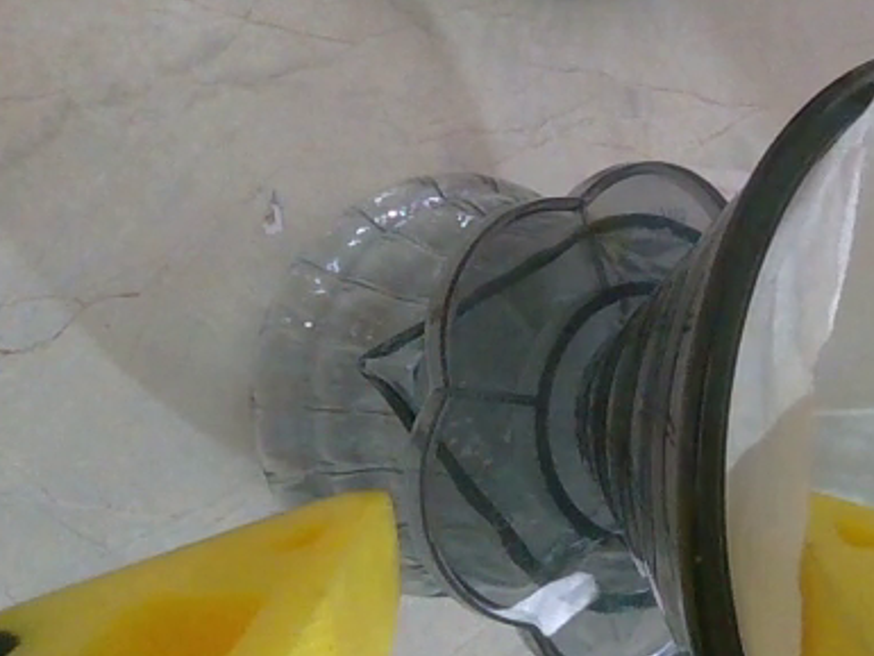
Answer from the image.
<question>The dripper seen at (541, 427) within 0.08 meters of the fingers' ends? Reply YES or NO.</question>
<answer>YES.</answer>
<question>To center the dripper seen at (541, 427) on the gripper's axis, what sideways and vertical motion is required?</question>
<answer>0.006 meters to the left, 0.030 meters down.</answer>
